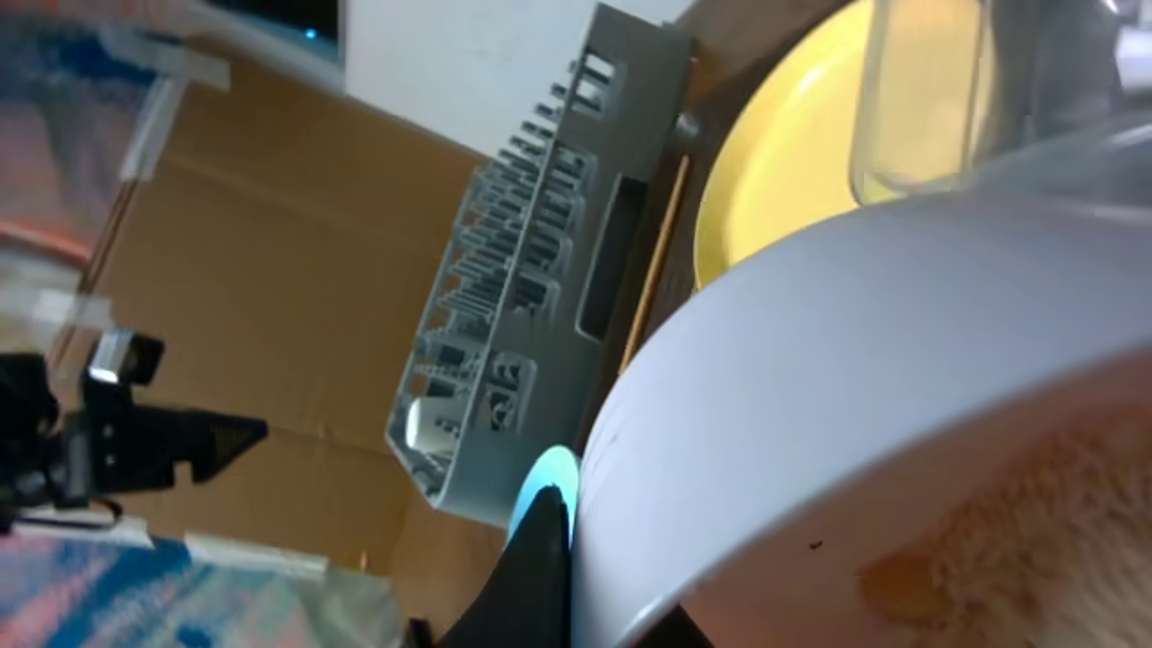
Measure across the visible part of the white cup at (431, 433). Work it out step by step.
Physical span ≈ 6.0 cm
Edges: (428, 453), (439, 398)
Span in pixels = sqrt((439 - 428)^2 + (453 - 398)^2) = 56 px
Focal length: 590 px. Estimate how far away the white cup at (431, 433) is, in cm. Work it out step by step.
Depth = focal length * physical span / span in pixels = 590 * 6.0 / 56 = 63.2 cm
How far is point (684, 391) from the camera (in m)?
0.080
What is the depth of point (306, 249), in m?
1.039
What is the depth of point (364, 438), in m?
1.062
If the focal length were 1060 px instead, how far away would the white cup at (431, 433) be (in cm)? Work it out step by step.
Depth = focal length * physical span / span in pixels = 1060 * 6.0 / 56 = 113.6 cm
